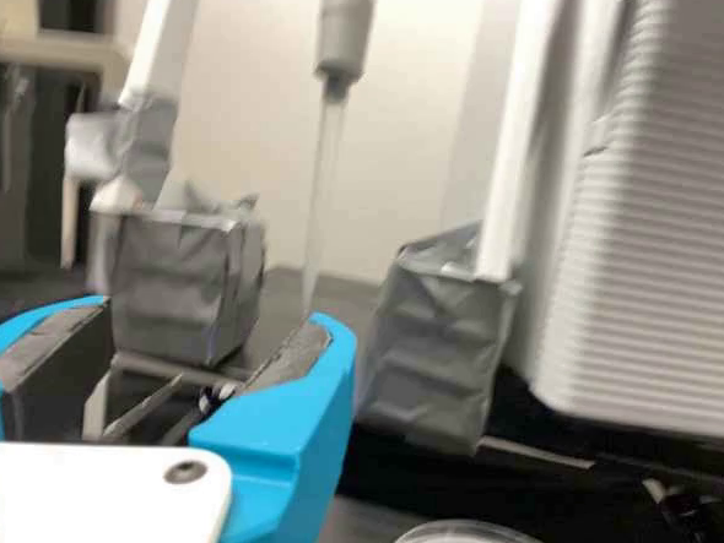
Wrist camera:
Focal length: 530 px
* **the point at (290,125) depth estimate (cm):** 96.2
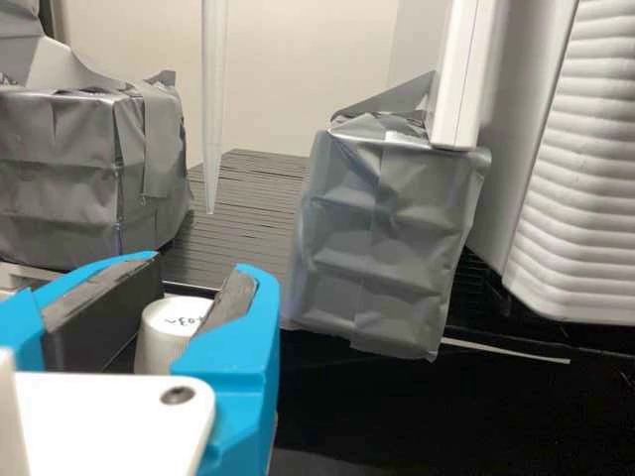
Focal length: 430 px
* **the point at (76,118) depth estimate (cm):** 25.8
